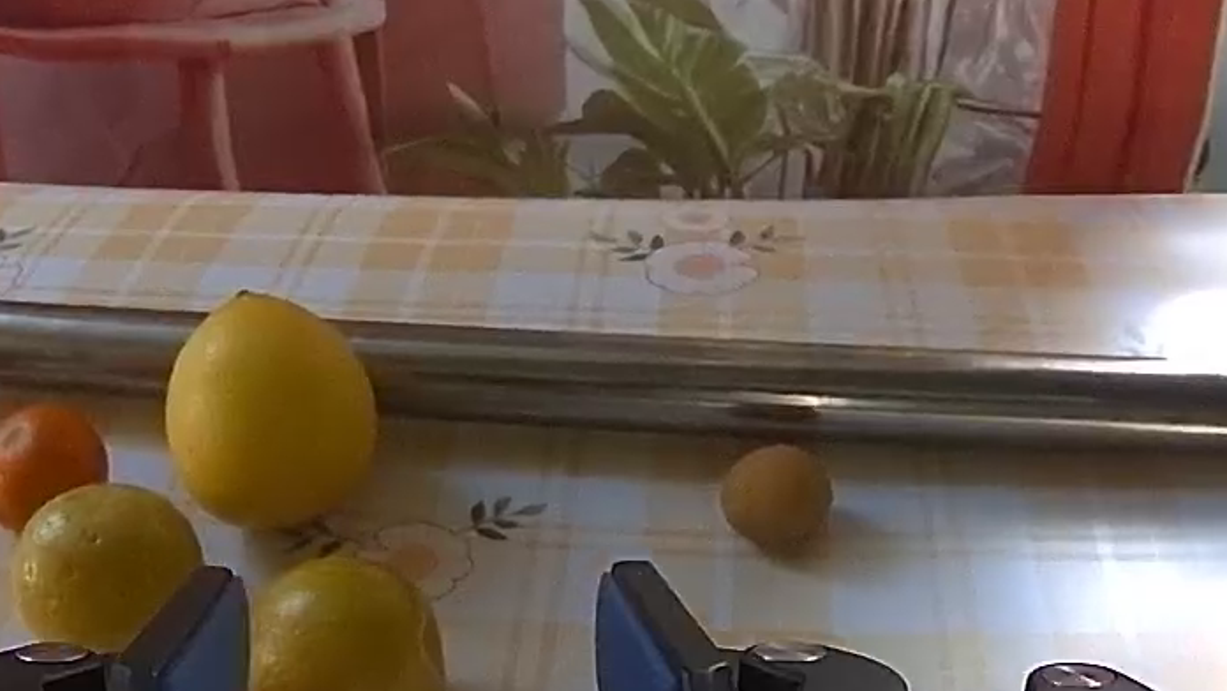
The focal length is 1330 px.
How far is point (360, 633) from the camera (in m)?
0.270
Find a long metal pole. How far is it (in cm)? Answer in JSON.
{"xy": [46, 344], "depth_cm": 39.4}
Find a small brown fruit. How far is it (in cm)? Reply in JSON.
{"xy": [781, 496], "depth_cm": 32.3}
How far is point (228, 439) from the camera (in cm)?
32.8
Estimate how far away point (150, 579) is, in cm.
30.1
